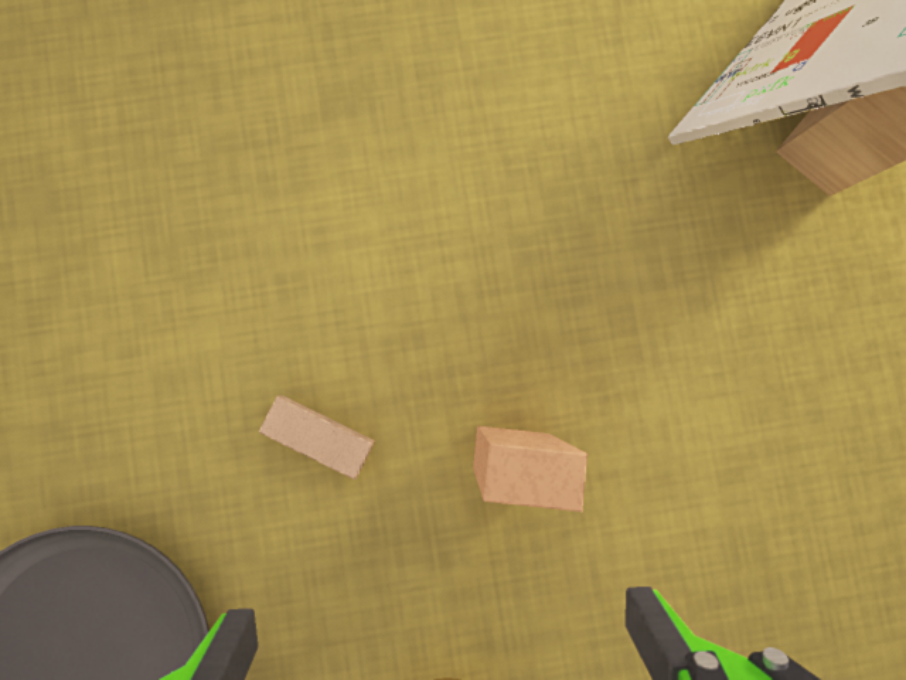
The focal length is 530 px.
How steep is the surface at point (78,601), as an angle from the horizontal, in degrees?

Roughly 0 deg.

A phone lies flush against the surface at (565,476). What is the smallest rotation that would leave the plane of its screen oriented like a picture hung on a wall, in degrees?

Roughly 90 deg.

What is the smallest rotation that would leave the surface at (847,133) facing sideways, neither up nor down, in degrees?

Roughly 0 deg.

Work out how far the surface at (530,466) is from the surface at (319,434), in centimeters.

Roughly 12.2 cm.

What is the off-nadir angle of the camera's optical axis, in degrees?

Roughly 4 deg.

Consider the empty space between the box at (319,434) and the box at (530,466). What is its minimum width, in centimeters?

Roughly 5.5 cm.

